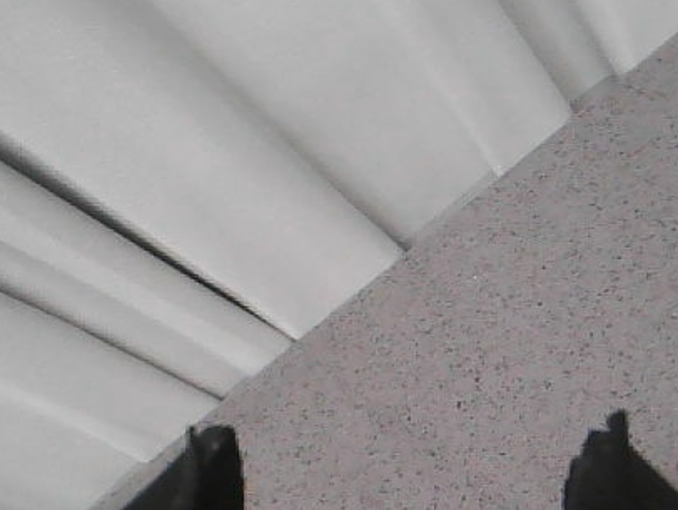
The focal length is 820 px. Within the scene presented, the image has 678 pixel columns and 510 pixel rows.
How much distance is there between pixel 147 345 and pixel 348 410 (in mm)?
143

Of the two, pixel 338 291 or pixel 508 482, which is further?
pixel 338 291

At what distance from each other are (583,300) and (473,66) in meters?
0.16

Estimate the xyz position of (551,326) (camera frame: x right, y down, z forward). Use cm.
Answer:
(13.1, 4.4, 50.0)

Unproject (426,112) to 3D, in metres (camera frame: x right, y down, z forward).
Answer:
(0.057, -0.092, 0.530)

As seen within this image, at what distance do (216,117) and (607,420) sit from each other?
0.916 ft

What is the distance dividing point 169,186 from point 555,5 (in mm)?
270

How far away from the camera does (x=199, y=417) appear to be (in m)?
0.63

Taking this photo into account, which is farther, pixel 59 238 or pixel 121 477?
pixel 121 477

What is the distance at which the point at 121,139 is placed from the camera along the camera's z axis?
1.491 ft

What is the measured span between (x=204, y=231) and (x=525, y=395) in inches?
8.61

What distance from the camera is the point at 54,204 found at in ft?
1.55

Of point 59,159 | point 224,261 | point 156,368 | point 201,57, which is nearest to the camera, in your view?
point 59,159

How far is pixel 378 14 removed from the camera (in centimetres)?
47.5

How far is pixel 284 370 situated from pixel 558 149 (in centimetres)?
25.4

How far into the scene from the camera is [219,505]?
100 mm

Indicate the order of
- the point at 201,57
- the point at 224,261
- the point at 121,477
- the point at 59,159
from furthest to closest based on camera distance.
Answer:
the point at 121,477, the point at 224,261, the point at 201,57, the point at 59,159

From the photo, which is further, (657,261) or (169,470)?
(657,261)

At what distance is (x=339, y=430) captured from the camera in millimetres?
552

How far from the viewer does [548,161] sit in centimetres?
57.0

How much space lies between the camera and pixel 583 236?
0.52 metres

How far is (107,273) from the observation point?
1.666 feet

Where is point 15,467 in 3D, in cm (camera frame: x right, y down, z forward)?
(-22.2, 14.6, 59.5)
